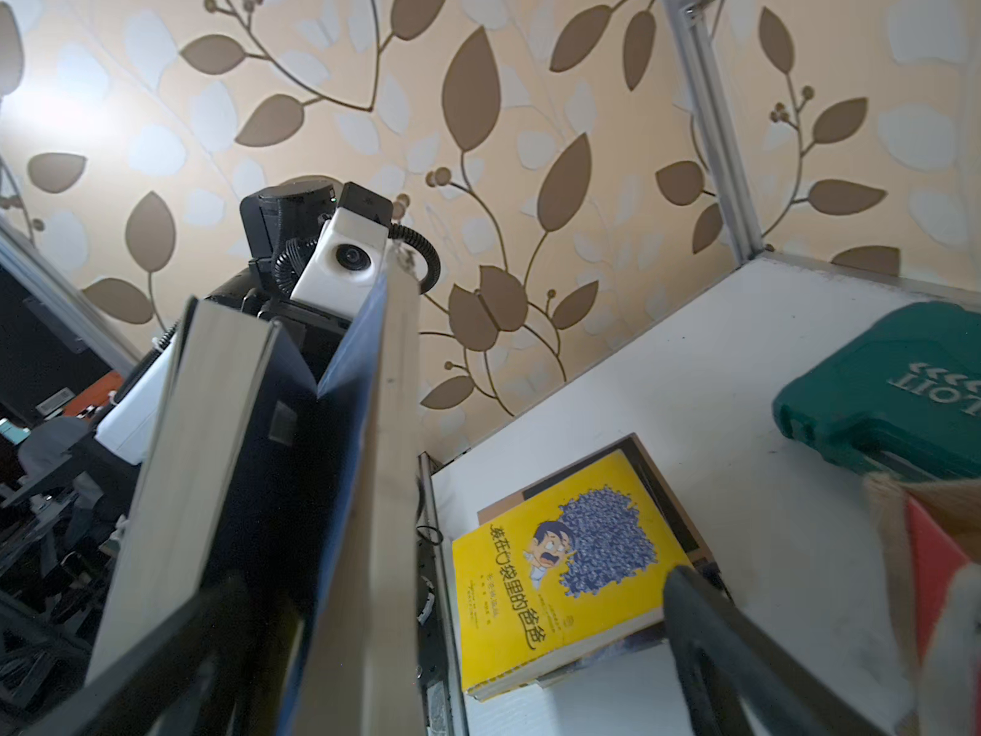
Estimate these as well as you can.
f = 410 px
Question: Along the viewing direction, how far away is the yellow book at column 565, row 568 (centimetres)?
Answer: 38.6 cm

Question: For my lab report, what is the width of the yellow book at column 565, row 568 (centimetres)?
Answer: 14.7 cm

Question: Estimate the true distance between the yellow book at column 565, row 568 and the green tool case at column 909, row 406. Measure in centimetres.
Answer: 33.4 cm

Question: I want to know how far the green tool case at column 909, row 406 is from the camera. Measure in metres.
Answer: 0.367 m

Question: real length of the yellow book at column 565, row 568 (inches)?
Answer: 8.4 in

